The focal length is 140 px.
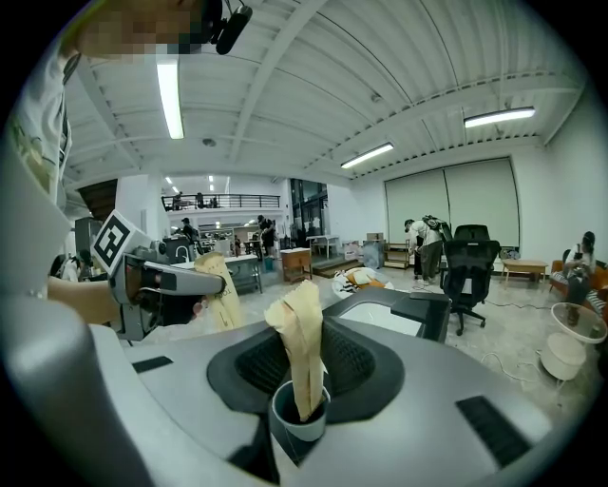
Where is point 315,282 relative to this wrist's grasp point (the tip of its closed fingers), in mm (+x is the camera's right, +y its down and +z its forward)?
(222, 827, 3313)

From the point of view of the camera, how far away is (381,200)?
4221mm

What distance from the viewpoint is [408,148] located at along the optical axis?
2698mm

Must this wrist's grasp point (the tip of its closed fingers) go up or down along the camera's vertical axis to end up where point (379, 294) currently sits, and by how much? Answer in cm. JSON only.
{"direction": "down", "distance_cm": 21.3}

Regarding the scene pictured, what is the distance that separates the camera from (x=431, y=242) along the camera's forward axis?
2.168m

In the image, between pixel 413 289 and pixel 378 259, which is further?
pixel 378 259

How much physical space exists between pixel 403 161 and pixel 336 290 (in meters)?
4.118

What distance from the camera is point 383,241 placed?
4.115 m

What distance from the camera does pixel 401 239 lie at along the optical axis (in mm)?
3991

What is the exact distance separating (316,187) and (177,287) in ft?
18.236

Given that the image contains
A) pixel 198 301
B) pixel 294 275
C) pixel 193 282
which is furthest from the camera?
pixel 294 275

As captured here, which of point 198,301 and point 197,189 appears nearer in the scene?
point 198,301

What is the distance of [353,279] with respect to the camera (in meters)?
2.113

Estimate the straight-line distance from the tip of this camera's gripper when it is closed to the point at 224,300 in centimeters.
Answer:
12.4

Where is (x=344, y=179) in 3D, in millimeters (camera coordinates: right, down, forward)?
(1316, -2370, 4718)

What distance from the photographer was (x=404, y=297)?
0.650 meters

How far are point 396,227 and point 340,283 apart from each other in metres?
3.253

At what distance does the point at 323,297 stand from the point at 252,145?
3.310 m

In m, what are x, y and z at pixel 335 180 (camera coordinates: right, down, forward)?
(0.957, -2.201, 4.483)

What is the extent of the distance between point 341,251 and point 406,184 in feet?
10.329

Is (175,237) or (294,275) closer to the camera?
(175,237)

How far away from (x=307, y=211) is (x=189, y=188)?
498.3 cm

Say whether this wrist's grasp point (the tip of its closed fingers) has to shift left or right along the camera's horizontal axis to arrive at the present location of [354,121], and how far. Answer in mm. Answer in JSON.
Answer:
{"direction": "right", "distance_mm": 839}

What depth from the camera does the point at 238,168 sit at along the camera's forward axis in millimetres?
2868

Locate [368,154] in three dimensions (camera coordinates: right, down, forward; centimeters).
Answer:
(121.7, -183.3, 246.0)

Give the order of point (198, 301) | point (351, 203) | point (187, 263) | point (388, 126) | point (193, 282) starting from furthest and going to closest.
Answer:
point (351, 203), point (187, 263), point (388, 126), point (198, 301), point (193, 282)

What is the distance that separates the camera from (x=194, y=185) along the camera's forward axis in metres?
4.702
